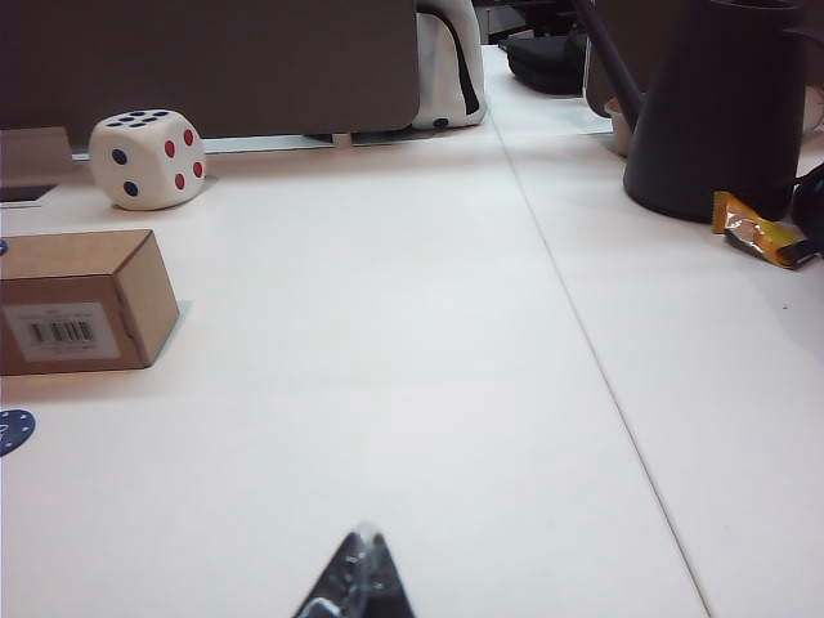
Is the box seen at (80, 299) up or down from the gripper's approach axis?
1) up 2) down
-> 2
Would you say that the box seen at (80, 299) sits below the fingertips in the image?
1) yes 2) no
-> 2
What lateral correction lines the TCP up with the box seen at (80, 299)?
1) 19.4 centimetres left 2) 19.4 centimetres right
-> 1
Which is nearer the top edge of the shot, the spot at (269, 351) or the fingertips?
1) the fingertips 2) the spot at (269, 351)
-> 2
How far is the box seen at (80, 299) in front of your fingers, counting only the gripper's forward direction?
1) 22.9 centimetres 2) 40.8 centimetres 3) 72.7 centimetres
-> 1
